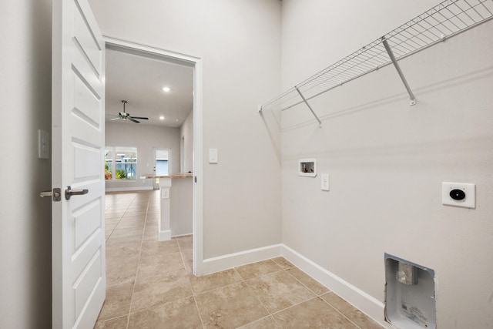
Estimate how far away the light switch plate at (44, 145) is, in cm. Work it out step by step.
Edge pixels: (43, 130), (43, 159)
Physical size ~ 14.5 cm
Size in pixels = 159 - 130 = 29 px
Focal length ~ 190 px
Distance from the camera = focal length * physical size / size in pixels = 190 * 14.5 / 29 = 95.0 cm
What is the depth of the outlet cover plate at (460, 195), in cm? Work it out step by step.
Edge pixels: (441, 194), (475, 194)
Physical size ~ 16.1 cm
Size in pixels = 475 - 441 = 34 px
Distance from the camera = focal length * physical size / size in pixels = 190 * 16.1 / 34 = 90.0 cm
